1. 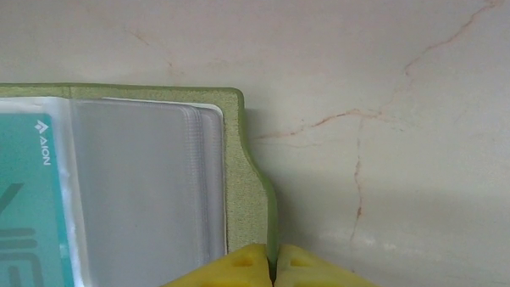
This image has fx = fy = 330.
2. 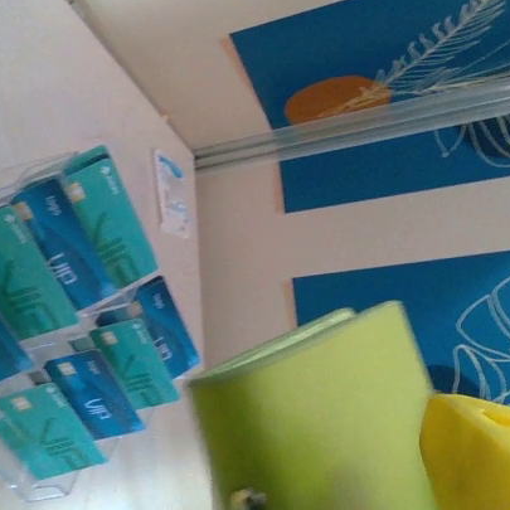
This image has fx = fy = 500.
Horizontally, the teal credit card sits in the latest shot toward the left.
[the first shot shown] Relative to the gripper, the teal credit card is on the left.
